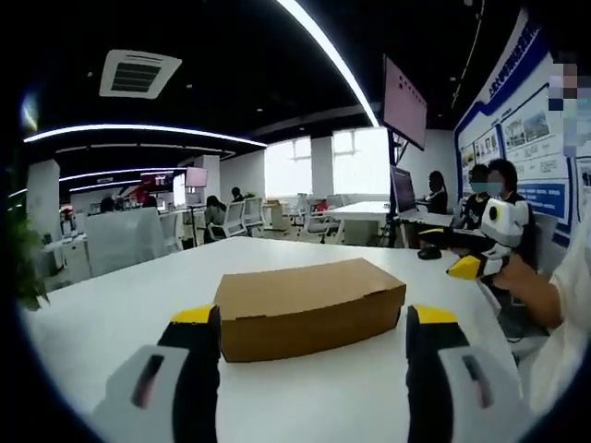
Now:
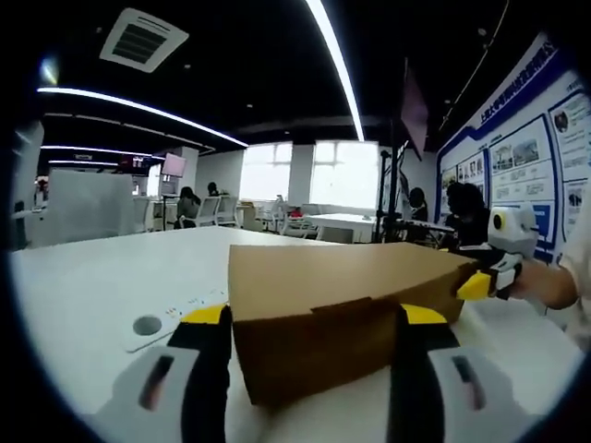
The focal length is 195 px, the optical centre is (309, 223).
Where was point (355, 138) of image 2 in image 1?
[370, 125]
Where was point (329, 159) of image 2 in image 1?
[347, 148]
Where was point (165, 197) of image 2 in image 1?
[192, 208]
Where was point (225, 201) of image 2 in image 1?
[251, 203]
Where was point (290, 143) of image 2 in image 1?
[308, 137]
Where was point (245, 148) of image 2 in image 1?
[264, 147]
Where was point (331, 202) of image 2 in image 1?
[356, 191]
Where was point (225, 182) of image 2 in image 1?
[250, 183]
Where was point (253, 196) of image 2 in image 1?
[279, 192]
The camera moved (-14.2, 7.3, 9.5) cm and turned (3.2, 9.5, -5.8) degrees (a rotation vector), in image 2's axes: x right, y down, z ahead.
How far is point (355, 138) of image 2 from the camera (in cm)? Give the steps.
Same point in image 1: (370, 125)
Lens distortion: too large to triangulate
Depth by eye ≈ 471.6 cm
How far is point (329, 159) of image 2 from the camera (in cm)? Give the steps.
Same point in image 1: (347, 148)
Lens distortion: small
With the camera's turn undone = (347, 148) rotated by (-3.2, -9.5, 5.8) degrees = (320, 164)
Parallax in x = 320 - 329 = -9 px, too small to triangulate
Depth by eye ≈ 489.1 cm
